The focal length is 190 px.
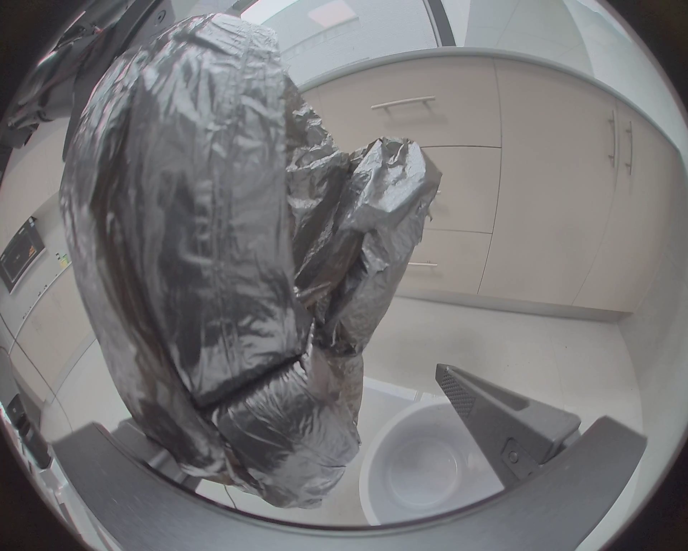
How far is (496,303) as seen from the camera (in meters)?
0.578

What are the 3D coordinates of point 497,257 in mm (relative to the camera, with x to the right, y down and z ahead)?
(448, -53, 444)

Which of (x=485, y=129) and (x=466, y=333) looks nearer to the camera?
(x=485, y=129)

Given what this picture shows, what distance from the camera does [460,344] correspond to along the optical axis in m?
0.531

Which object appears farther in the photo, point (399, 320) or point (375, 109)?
point (399, 320)

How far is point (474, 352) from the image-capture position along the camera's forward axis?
19.46 inches

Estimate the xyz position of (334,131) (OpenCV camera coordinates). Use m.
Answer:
(-0.025, -0.404, 0.440)

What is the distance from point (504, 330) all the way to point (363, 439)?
1.898 feet

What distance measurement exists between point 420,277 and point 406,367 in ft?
0.972

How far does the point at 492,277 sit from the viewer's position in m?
0.484

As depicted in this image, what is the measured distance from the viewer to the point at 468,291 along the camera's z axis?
1.808 ft

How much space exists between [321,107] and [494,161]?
18.61 inches

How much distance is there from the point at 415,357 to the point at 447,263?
31.4 cm

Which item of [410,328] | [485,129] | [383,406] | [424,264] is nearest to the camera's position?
[485,129]

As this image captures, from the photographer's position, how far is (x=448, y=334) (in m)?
0.575

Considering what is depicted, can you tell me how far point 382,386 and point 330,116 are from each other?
2.562 feet

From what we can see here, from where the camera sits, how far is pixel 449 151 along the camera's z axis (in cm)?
35.6

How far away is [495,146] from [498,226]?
205 mm

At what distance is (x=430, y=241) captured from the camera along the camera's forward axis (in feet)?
1.704

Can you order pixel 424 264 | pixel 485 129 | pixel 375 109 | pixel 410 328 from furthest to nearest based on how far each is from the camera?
pixel 410 328 → pixel 424 264 → pixel 375 109 → pixel 485 129

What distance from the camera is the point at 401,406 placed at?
42.9cm

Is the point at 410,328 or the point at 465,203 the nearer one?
the point at 465,203

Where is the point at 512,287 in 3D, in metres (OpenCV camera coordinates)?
(0.537, 0.038, 0.465)
